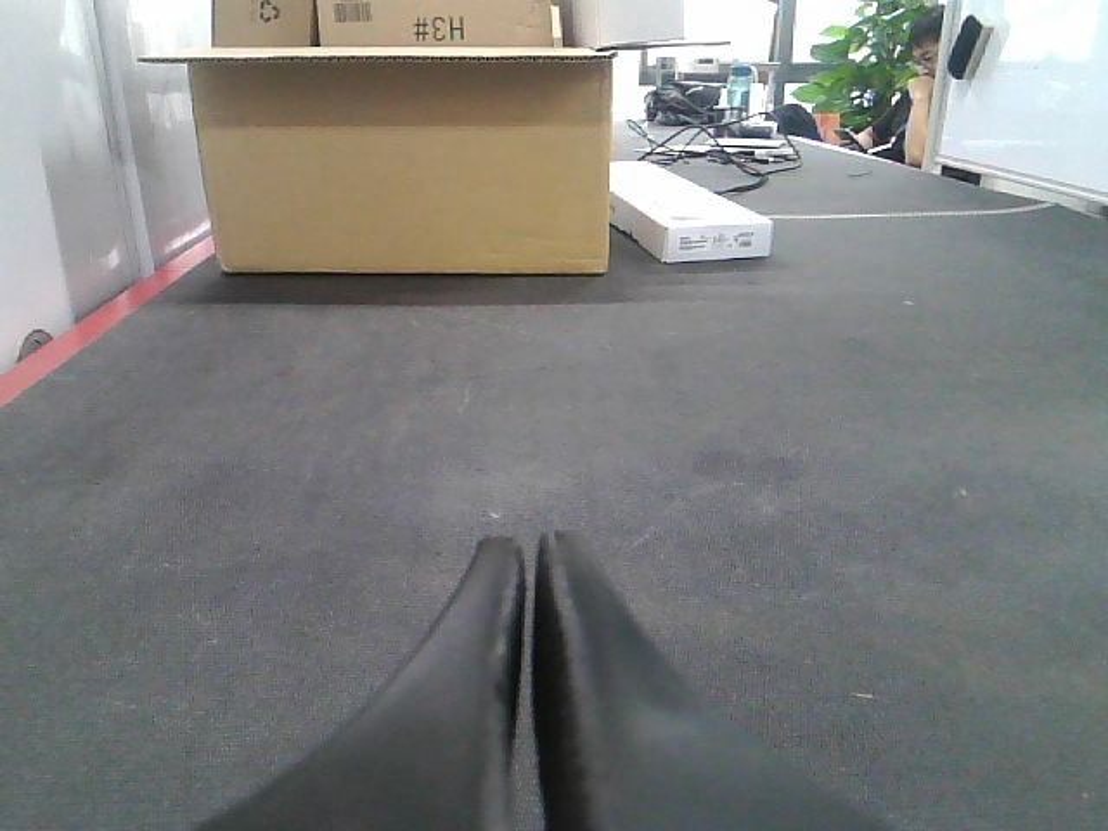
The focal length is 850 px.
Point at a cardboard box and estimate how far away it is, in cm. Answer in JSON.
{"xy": [409, 165], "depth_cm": 94.4}
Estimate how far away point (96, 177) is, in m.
0.951
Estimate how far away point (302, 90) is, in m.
0.906
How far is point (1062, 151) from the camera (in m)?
1.403
